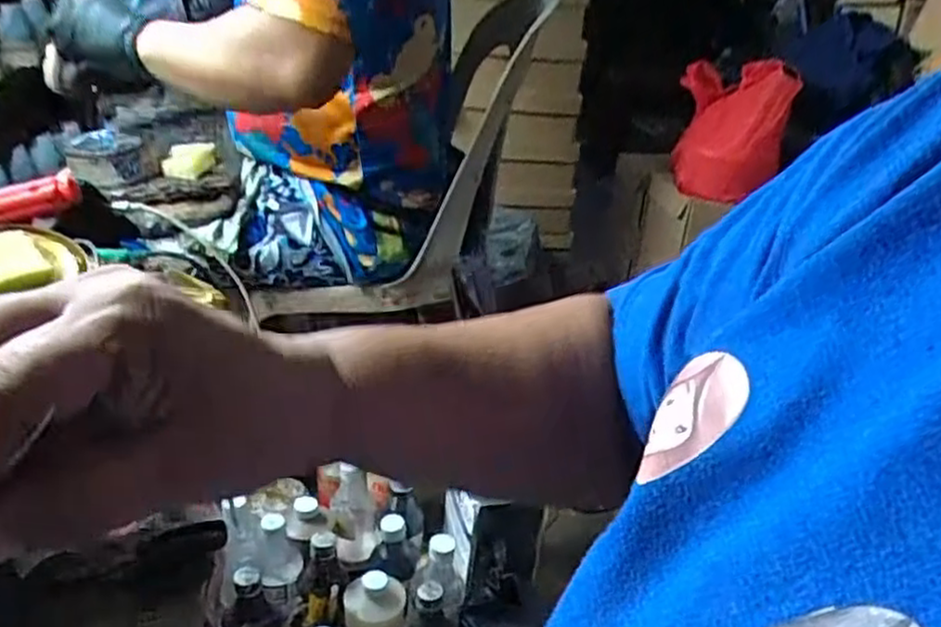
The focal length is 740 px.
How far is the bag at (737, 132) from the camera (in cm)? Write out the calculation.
Edges: (709, 61), (709, 202)
Actual size ≈ 20.4 cm
Size in the image = 202 - 61 = 141 px
Depth = focal length × actual size / size in the image = 740 × 20.4 / 141 = 107.1 cm
